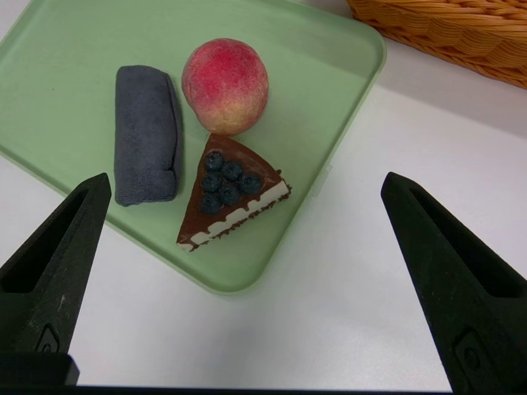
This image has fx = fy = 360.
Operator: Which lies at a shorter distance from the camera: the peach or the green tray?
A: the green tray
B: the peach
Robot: B
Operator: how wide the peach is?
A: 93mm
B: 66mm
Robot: B
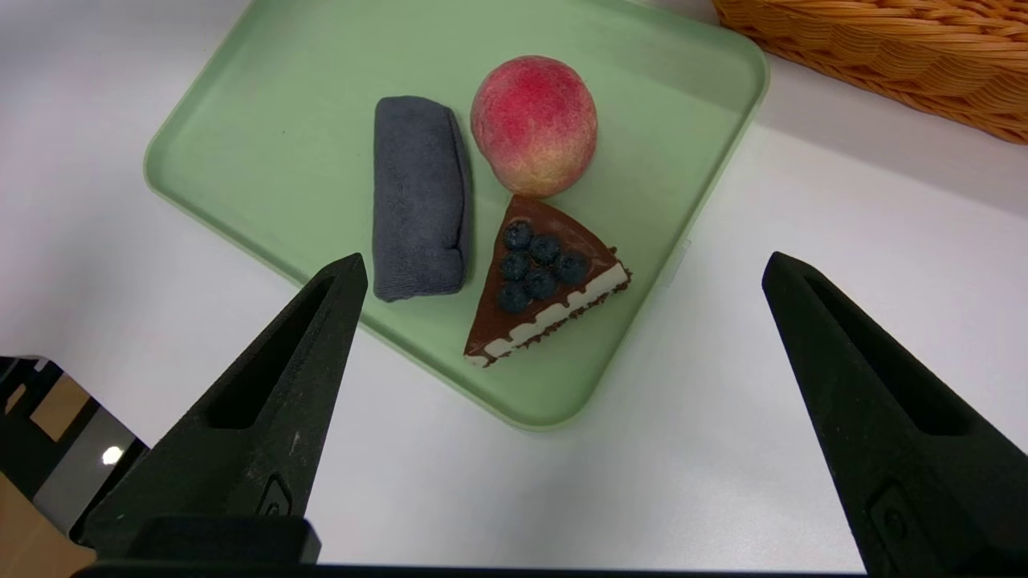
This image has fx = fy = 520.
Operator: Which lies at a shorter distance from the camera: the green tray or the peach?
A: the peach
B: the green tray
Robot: A
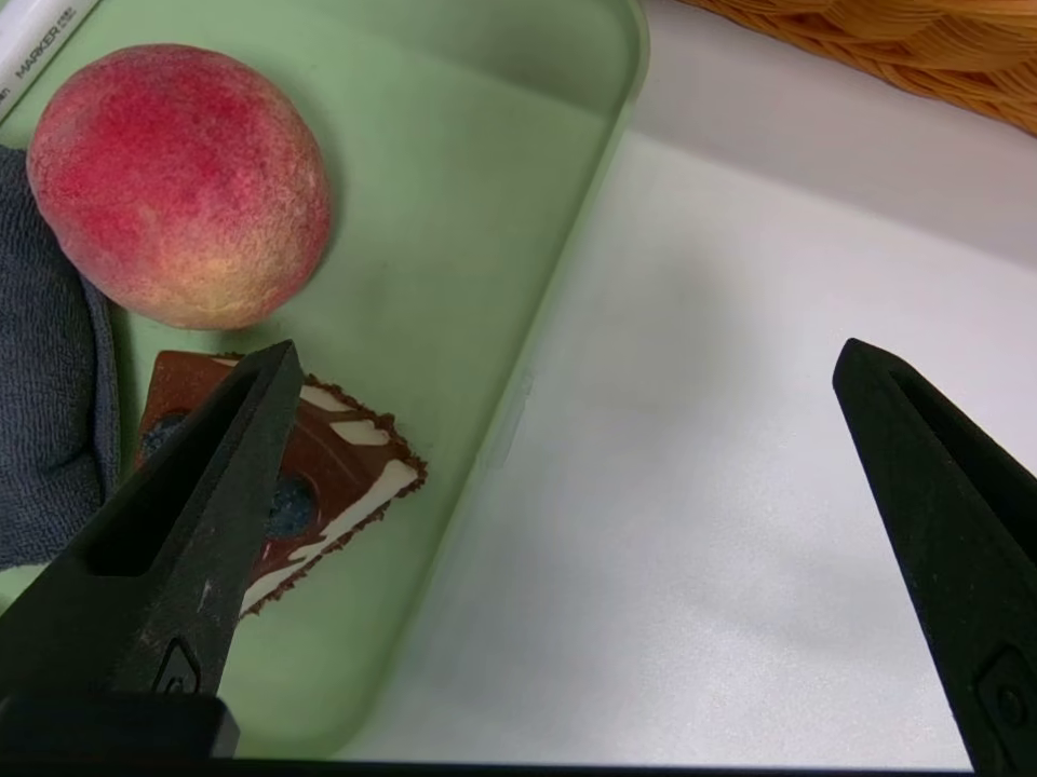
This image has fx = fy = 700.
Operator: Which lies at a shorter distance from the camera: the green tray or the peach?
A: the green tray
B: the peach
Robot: B
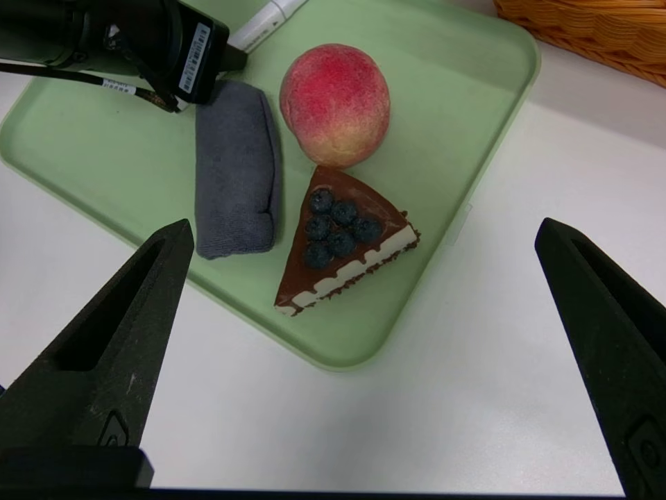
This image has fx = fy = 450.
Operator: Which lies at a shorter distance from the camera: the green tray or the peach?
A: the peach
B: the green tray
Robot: A
